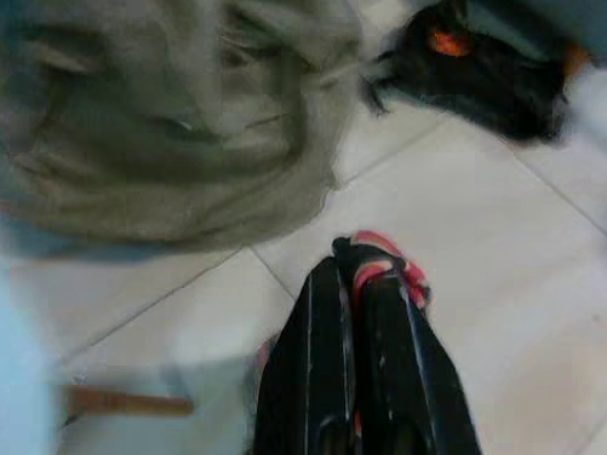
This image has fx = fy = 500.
**Question:** is the point at (606, 425) further away than 500 millimeters from cam
(Y/N)
**Answer:** Y

**Question:** I'm checking: the point at (597, 447) further than 1200 millimeters from the camera? (Y/N)
**Answer:** N

**Question:** what depth is the point at (493, 293) at
(Unit: millimeters) Number only.
**Answer:** 875

**Question:** Estimate how far from the lens the point at (302, 340) is. (Unit: millimeters) Number only.
**Answer:** 78

